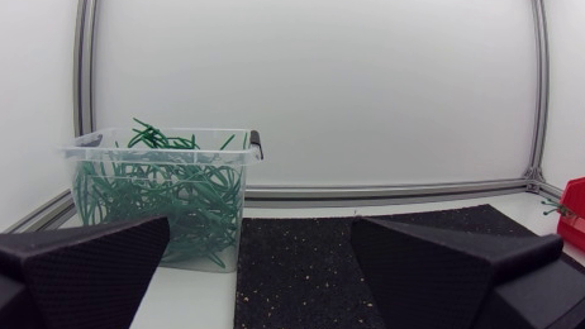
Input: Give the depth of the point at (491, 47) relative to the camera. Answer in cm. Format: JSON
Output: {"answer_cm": 64.6}
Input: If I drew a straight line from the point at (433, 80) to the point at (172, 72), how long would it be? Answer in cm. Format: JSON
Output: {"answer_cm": 62.3}
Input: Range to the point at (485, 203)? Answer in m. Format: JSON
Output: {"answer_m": 0.661}
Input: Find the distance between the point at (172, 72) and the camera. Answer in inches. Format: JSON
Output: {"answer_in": 21.8}
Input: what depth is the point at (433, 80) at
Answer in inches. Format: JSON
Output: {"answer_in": 25.3}
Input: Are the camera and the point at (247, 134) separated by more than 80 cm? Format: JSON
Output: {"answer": false}
